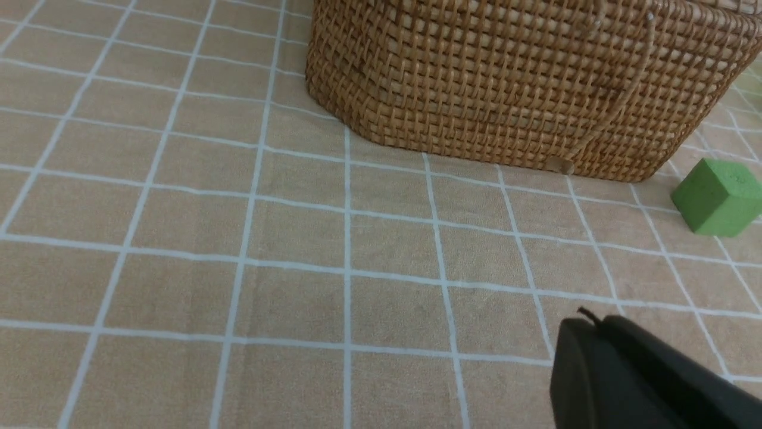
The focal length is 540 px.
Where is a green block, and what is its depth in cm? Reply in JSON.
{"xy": [717, 196], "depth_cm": 32.9}
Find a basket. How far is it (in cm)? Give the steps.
Location: (523, 89)
Endpoints: (307, 91), (726, 91)
Apparent size = 726 - 307 = 419 px
Actual size ~ 24.7 cm
Distance = focal length * actual size / apparent size = 540 * 24.7 / 419 = 31.8 cm
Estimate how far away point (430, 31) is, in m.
0.271
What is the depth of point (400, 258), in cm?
26.4
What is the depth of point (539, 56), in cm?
28.4
